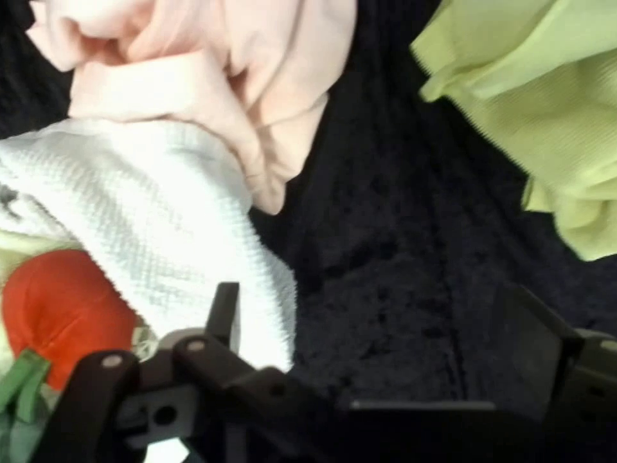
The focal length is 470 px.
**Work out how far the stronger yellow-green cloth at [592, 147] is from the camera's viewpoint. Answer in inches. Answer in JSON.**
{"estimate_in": 9.4}

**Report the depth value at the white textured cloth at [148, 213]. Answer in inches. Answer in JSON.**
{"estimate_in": 10.0}

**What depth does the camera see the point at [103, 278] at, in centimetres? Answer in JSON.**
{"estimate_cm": 25.3}

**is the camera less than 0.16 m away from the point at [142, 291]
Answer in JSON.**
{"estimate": false}

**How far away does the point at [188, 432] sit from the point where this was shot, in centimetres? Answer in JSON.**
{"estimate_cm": 11.3}

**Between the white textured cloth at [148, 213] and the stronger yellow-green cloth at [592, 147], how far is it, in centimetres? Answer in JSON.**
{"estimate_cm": 22.8}

